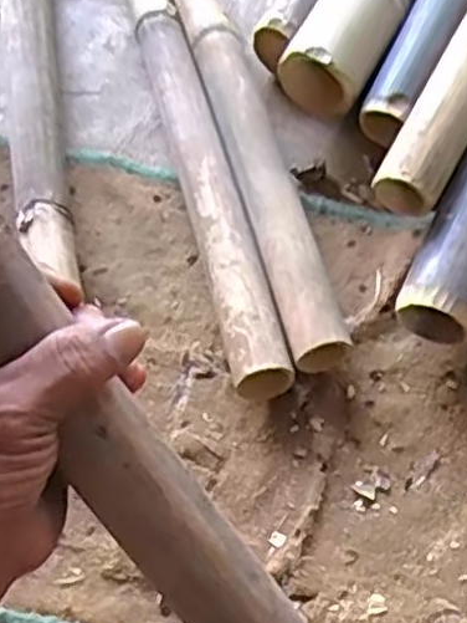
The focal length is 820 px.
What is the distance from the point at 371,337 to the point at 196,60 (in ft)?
1.01

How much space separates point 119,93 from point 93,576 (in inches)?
18.18

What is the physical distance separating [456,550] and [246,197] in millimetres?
331

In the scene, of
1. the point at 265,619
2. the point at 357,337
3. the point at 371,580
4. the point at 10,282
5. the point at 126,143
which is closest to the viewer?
the point at 10,282

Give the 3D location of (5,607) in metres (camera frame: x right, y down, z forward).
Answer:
(-0.168, 0.217, 0.593)

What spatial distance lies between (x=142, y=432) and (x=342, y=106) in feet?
1.45

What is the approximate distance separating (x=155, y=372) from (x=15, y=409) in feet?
1.16

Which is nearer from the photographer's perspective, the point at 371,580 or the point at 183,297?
the point at 371,580

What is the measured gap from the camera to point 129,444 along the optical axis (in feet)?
1.20

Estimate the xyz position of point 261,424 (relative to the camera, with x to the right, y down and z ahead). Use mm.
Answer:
(22, 90, 645)

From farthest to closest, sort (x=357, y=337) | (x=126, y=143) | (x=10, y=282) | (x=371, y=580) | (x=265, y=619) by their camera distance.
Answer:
1. (x=126, y=143)
2. (x=357, y=337)
3. (x=371, y=580)
4. (x=265, y=619)
5. (x=10, y=282)

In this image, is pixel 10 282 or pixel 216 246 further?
pixel 216 246

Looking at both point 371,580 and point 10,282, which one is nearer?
point 10,282

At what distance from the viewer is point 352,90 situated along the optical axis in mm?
715

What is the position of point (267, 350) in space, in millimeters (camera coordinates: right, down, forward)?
(26, 30, 626)

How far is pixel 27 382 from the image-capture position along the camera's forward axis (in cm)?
33.4

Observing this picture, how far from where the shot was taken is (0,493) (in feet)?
1.06

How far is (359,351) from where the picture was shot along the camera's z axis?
661mm

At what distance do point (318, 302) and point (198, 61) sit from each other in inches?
10.87

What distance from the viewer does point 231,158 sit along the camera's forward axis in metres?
0.72

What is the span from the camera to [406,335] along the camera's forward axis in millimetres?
660

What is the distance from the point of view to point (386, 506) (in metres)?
0.60

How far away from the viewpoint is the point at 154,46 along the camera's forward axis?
31.25 inches
